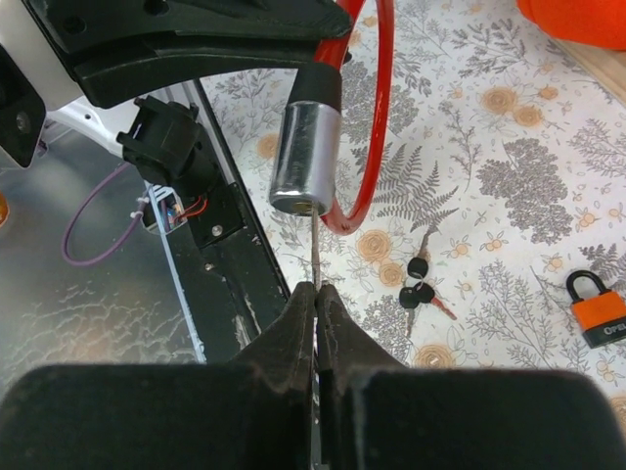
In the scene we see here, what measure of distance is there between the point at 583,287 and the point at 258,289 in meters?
0.354

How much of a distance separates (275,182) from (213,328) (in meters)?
0.397

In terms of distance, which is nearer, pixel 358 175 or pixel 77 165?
pixel 358 175

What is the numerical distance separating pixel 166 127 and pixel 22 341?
39.1cm

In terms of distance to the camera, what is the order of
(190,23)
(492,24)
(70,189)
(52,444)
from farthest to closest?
(70,189) > (492,24) > (190,23) > (52,444)

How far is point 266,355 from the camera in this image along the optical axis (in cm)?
8.3

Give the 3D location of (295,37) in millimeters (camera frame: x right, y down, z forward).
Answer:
(-7, -85, 184)

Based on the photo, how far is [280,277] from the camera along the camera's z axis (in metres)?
0.522

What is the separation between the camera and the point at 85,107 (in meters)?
0.449

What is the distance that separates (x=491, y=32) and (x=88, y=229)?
0.640 metres

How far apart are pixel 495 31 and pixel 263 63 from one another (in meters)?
0.481

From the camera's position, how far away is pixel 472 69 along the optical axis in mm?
543

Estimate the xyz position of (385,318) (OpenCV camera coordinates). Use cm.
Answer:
(8.0, 9.2, 46.4)

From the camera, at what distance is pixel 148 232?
0.607 m

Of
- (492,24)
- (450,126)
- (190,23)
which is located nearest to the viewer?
(190,23)

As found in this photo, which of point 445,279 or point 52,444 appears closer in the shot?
point 52,444

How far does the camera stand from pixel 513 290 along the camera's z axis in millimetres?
434

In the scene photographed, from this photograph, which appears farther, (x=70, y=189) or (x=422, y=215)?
(x=70, y=189)

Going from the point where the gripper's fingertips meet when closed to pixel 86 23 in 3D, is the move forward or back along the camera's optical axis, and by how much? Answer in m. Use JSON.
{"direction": "forward", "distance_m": 0.022}

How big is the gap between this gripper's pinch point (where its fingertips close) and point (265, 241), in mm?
404

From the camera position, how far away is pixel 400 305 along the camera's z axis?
46.4 cm

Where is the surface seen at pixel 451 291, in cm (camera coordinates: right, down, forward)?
(14.9, 6.1, 45.2)

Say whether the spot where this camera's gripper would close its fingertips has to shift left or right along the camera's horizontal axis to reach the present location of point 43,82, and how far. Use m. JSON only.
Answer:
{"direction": "left", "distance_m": 0.129}

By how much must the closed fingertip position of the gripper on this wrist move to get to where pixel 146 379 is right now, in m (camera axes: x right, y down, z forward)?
(-0.015, -0.009, -0.115)

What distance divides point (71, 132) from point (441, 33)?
0.627 meters

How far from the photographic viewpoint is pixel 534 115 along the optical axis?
1.624 feet

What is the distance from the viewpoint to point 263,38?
19.2 centimetres
